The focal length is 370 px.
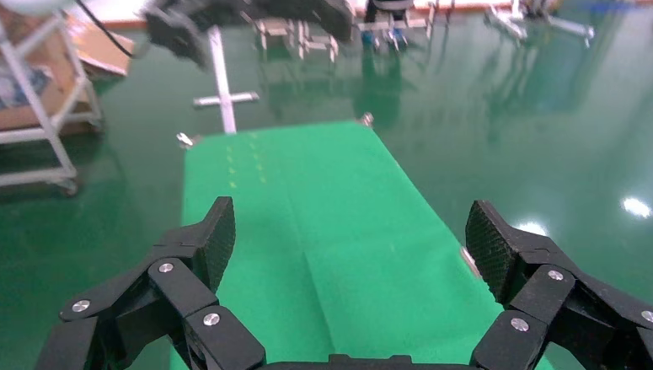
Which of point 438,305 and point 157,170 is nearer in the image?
point 438,305

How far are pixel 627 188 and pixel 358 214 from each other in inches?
73.07

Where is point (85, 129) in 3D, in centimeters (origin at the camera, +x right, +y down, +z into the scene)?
(-153.9, -35.5, 234.8)

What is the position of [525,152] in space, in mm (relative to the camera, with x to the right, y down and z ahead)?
(1193, -192, 2184)

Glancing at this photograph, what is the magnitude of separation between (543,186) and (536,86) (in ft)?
4.25

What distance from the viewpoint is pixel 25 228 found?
1.66 metres

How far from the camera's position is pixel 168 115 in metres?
2.45

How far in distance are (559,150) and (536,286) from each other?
249.8 centimetres

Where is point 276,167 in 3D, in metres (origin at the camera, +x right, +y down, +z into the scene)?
(-0.134, -0.048, 0.995)

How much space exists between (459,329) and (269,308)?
1.071 feet

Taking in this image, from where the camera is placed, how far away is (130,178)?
6.336ft

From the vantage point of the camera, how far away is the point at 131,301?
0.09 meters

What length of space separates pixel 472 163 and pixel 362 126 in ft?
4.09

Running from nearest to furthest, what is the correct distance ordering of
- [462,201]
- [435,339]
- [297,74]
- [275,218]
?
[435,339], [275,218], [462,201], [297,74]

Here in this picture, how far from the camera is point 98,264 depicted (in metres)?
1.49

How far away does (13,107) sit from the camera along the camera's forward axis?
148.4 cm

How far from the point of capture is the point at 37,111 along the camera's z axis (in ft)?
4.86

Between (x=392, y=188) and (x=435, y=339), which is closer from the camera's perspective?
(x=435, y=339)

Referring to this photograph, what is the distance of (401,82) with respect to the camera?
3040mm

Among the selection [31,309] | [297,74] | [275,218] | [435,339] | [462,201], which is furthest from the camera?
[297,74]

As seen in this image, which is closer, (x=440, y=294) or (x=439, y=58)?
(x=440, y=294)

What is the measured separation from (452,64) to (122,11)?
3136 millimetres

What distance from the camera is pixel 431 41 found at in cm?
373.2
